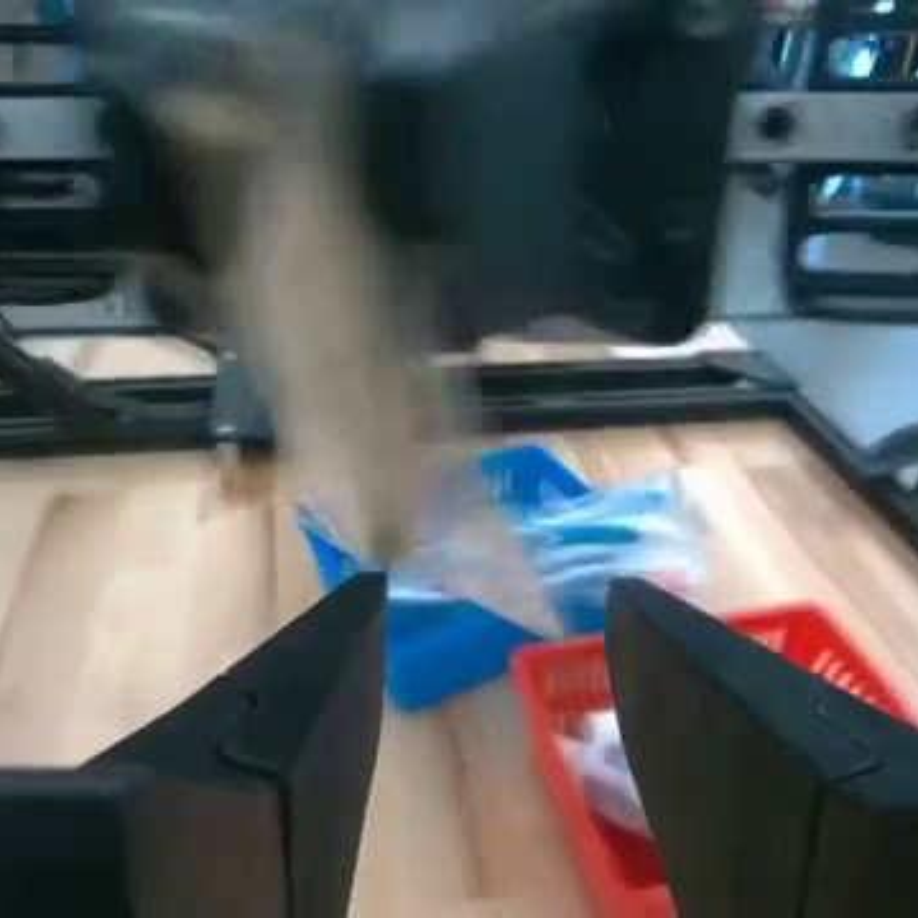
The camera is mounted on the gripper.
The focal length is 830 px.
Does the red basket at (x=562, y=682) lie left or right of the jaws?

right

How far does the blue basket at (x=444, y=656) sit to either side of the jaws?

0.006 m left

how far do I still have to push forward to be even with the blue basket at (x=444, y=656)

about 0.223 m

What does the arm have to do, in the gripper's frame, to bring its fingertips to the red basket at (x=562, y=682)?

0.044 m right, then 0.157 m down, then 0.204 m forward

